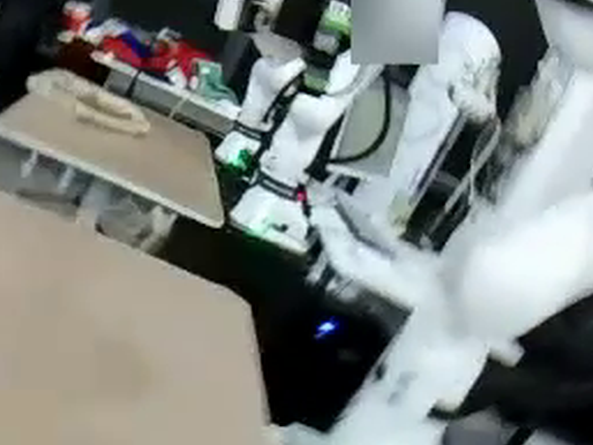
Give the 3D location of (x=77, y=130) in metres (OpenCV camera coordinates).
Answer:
(-0.585, -0.260, 2.202)

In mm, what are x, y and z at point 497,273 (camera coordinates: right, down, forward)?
(218, 51, 890)

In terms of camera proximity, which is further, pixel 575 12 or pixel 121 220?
pixel 121 220

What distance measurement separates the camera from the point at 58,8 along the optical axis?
4.297 m

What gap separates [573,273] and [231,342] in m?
0.403

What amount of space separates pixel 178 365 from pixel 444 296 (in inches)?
12.98

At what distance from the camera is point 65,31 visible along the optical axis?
4317mm

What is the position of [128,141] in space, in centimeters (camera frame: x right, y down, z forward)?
(-47.5, -23.7, 234.9)

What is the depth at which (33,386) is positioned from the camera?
658 mm

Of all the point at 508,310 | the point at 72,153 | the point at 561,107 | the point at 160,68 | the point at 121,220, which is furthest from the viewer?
the point at 561,107

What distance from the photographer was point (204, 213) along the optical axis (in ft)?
6.656

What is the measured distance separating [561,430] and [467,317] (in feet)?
6.759

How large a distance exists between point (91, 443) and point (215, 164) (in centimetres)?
216.5

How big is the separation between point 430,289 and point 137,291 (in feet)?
1.162

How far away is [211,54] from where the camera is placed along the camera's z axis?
5072 millimetres

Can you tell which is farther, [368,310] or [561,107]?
[561,107]

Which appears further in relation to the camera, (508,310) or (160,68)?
(160,68)

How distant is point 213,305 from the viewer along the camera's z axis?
1.066m

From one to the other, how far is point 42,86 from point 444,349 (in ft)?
5.919

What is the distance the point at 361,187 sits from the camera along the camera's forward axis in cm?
323.3

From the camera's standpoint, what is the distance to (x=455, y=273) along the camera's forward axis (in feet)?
3.083

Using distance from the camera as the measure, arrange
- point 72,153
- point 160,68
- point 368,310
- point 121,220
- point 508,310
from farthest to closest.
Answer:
point 160,68 → point 121,220 → point 368,310 → point 72,153 → point 508,310

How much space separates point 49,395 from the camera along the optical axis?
657 mm
